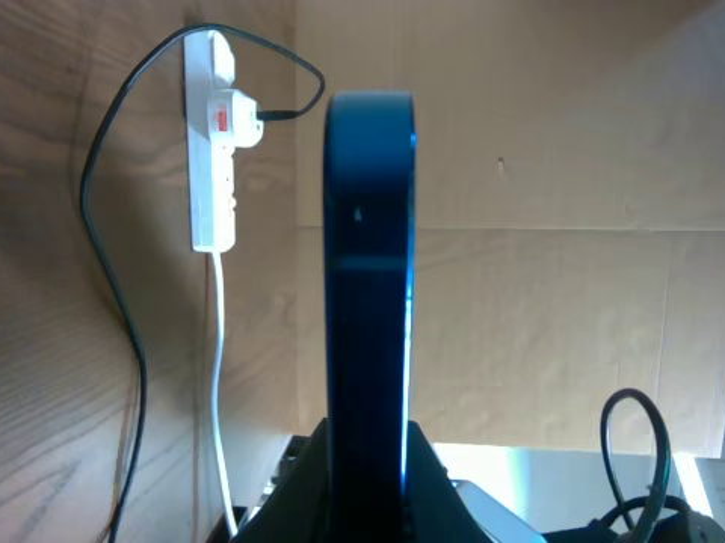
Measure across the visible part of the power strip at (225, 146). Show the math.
True span ≈ 20.4 cm
Edges: (220, 34), (230, 248)
Apparent span = √((230 - 220)² + (248 - 34)²) = 214 px
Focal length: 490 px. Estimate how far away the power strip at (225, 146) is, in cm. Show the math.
Distance from the camera = focal length · true span / apparent span = 490 · 20.4 / 214 = 46.7 cm
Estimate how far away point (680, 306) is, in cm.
86.3
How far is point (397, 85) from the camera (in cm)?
86.0
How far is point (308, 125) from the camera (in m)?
0.880
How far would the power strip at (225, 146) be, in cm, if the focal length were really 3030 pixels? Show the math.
Distance from the camera = focal length · true span / apparent span = 3030 · 20.4 / 214 = 288.8 cm
